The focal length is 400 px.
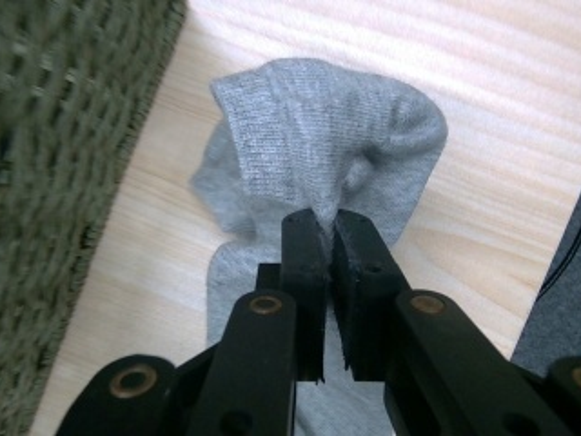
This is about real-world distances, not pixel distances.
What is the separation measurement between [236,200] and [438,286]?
0.091 metres

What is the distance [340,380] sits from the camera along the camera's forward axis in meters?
0.142

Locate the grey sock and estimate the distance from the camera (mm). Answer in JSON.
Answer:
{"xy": [331, 144], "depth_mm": 110}

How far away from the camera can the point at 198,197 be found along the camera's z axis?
168 millimetres

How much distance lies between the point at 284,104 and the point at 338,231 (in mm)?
38

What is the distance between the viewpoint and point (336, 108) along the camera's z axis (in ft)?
0.354

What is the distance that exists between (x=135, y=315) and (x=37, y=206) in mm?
71

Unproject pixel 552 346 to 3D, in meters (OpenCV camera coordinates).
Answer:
(0.536, 0.262, 0.804)

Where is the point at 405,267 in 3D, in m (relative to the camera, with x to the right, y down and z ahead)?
(0.048, 0.021, 0.166)

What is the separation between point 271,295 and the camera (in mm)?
77

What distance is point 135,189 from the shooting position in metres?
0.169

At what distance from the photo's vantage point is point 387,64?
162mm

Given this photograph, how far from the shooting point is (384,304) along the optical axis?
0.079 m

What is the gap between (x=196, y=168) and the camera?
0.167 meters

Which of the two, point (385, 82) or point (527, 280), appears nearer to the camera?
point (385, 82)

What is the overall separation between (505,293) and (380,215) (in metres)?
0.067

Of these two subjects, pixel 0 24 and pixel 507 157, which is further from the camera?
pixel 507 157
